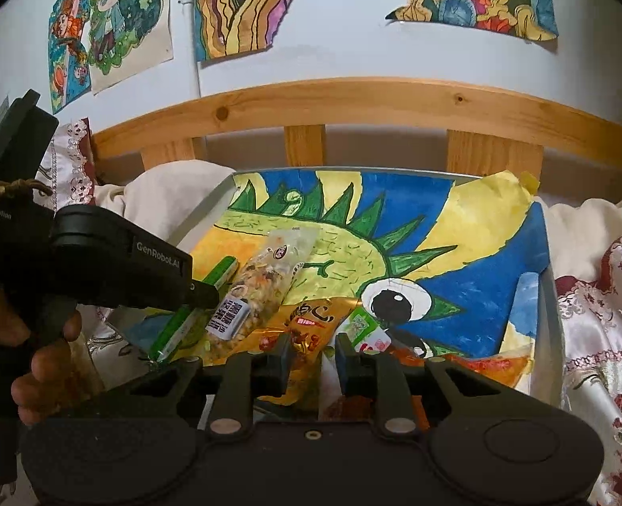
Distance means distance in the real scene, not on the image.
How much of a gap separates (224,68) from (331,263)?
13.43 inches

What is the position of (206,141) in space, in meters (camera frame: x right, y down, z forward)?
(-0.147, -0.159, 0.385)

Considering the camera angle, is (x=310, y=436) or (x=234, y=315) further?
(x=234, y=315)

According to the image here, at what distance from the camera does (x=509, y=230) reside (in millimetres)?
220

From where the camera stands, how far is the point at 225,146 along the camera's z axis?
0.378 metres

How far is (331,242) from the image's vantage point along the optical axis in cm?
28.0

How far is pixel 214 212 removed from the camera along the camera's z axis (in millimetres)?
355

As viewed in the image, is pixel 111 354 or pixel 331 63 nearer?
pixel 111 354

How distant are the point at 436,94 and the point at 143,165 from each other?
1.452ft

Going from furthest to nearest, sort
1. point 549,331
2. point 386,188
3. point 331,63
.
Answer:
1. point 331,63
2. point 386,188
3. point 549,331

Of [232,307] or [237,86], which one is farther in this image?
[237,86]

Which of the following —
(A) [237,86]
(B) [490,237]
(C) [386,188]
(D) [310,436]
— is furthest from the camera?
(A) [237,86]

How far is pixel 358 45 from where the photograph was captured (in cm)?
30.9

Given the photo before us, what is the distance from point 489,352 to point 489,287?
5.7 centimetres

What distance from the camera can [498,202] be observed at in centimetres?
23.7

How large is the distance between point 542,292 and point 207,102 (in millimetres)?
413

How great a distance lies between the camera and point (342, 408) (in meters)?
0.137

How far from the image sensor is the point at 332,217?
1.001 feet

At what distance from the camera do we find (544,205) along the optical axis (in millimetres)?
223

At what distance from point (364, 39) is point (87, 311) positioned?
0.460 meters

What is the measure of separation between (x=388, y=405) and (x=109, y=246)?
0.415 feet

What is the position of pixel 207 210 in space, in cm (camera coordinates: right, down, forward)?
(-12.6, -5.3, 34.7)

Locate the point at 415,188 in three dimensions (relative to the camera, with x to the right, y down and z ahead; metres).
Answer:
(0.105, -0.067, 0.285)
